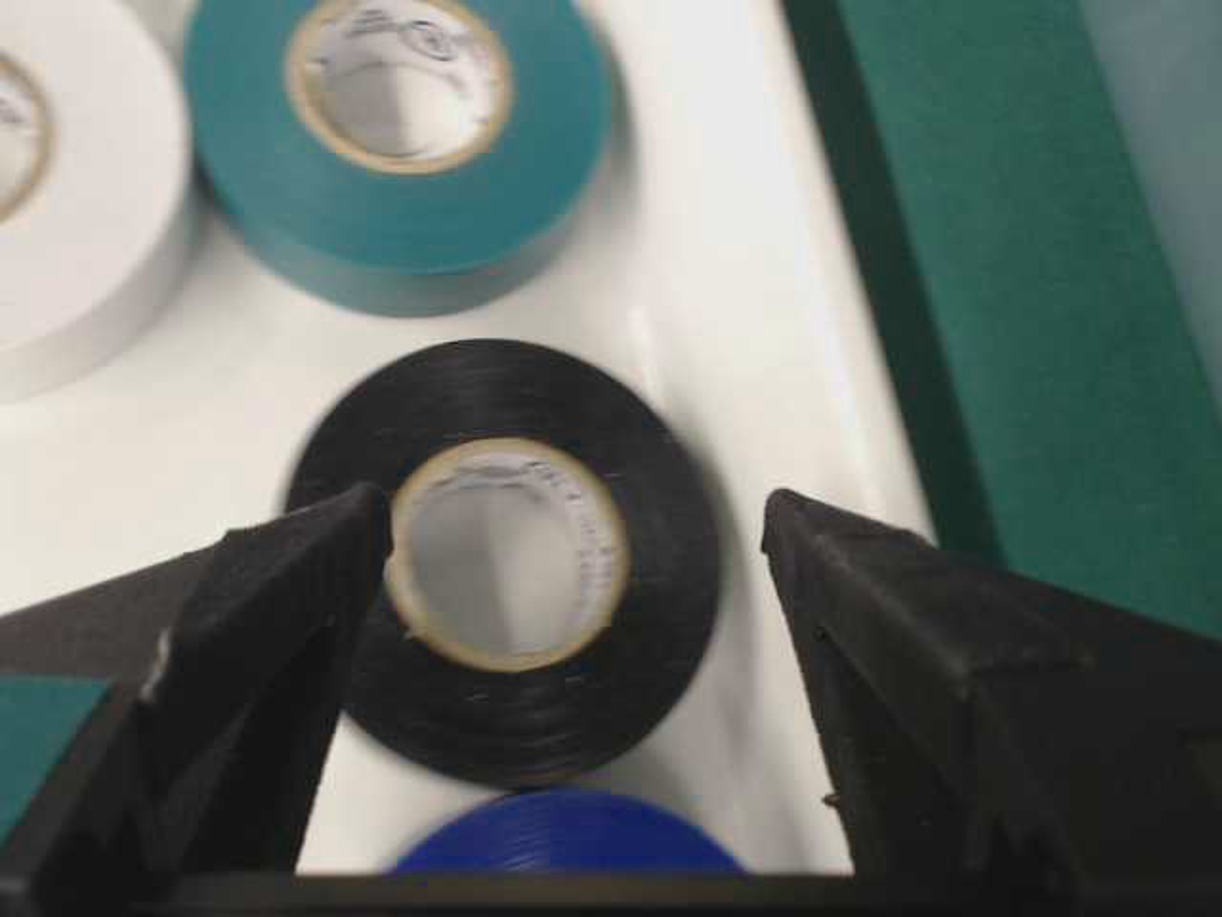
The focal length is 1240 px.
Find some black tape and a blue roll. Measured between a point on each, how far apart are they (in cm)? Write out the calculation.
Black tape: at (531, 726), depth ~ 18.8 cm
Blue roll: at (371, 228), depth ~ 20.4 cm
Difference in the image plane ~ 8.3 cm
Depth difference = 20.4 - 18.8 = 1.6 cm
Distance = sqrt(difference in the image plane**2 + depth difference**2) = sqrt(8.3**2 + 1.6**2) = 8.5 cm
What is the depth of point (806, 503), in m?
0.152
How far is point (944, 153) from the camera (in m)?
0.254
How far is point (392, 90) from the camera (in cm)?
23.2
